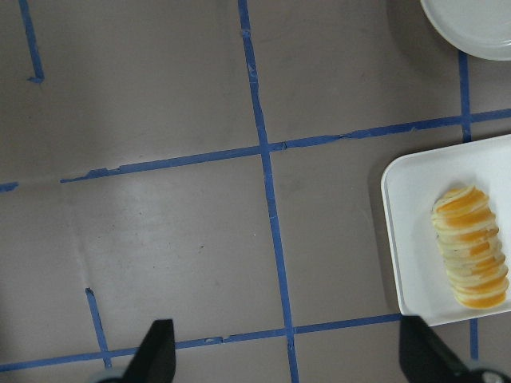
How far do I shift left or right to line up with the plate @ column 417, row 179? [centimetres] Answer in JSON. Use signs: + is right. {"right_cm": 18}
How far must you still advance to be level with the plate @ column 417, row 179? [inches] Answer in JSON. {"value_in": 11}
